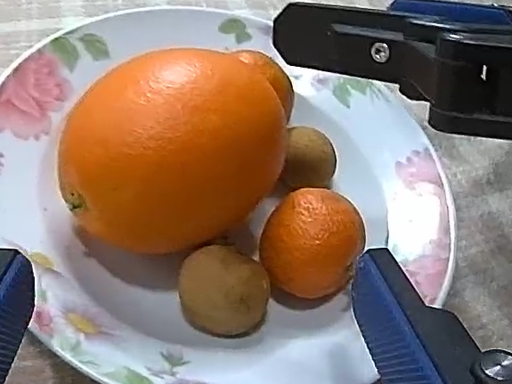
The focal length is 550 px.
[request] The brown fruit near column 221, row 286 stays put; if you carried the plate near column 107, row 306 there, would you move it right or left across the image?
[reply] right
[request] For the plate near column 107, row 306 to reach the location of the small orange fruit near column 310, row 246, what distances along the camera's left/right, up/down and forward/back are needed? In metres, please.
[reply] right: 0.062, up: 0.017, forward: 0.007
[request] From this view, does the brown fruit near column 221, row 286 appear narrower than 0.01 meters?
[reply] no
